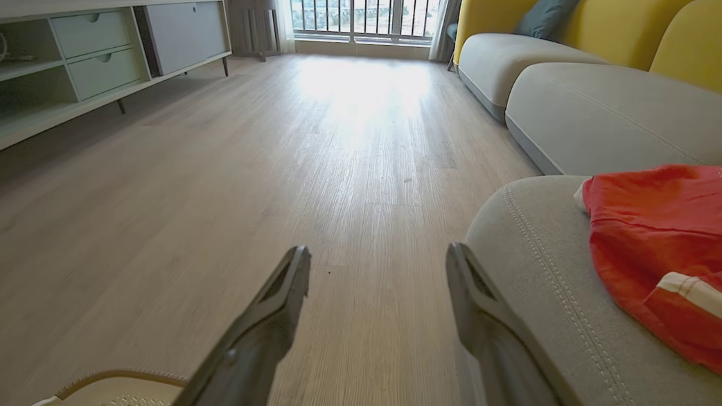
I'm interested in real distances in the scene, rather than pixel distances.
Now find how far point (682,36) is from point (538,199).
=> 142.4 centimetres
Say the depth of point (283,160).
=> 134.1 centimetres
is the camera less than 200 centimetres away from point (314,225)
True or false?
=> true
